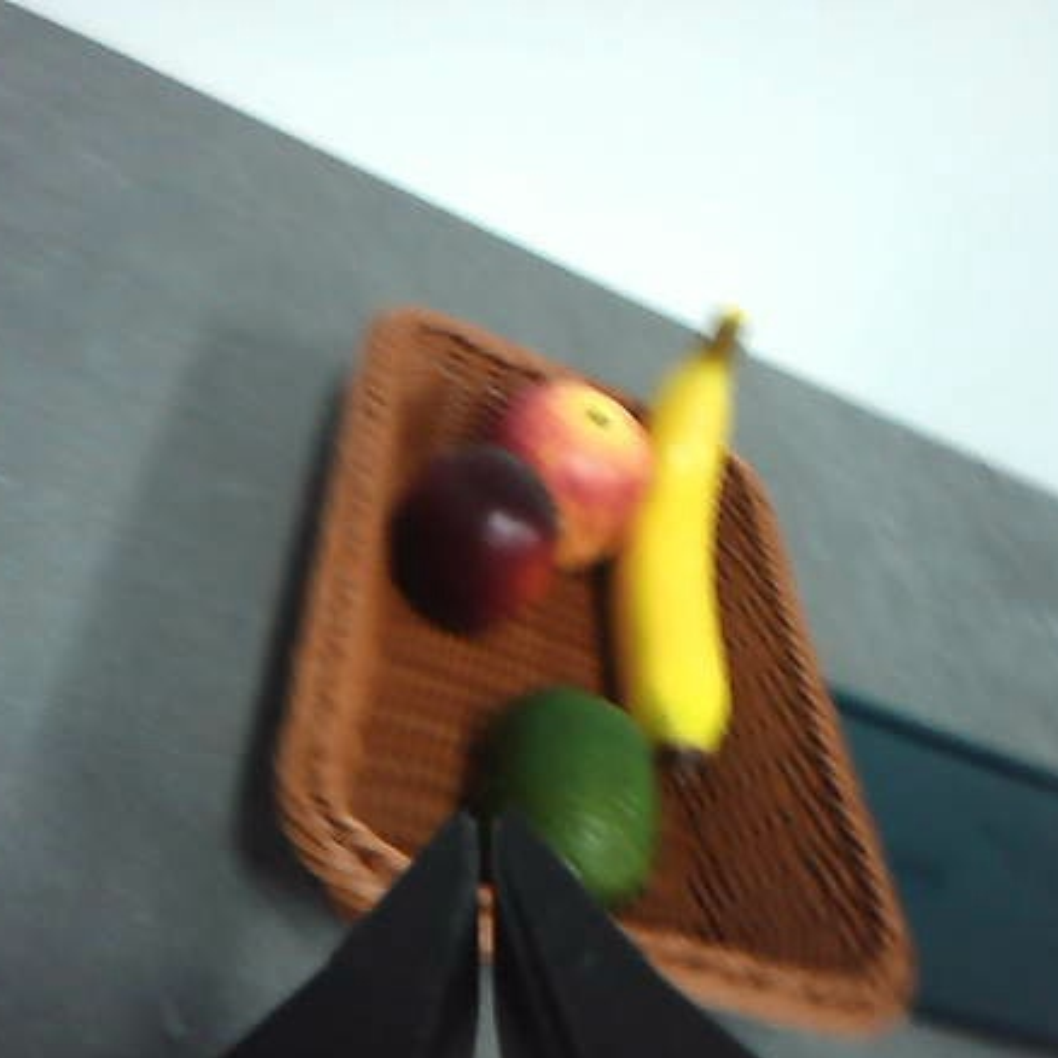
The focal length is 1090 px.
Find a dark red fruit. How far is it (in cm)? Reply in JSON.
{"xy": [477, 525], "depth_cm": 37.7}
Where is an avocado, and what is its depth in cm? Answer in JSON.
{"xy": [561, 754], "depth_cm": 32.0}
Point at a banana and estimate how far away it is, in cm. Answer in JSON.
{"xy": [670, 646], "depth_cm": 40.3}
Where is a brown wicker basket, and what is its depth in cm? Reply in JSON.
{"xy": [766, 911], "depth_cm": 35.6}
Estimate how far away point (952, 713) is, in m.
0.564
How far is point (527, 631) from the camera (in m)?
0.433
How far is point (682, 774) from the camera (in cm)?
37.8
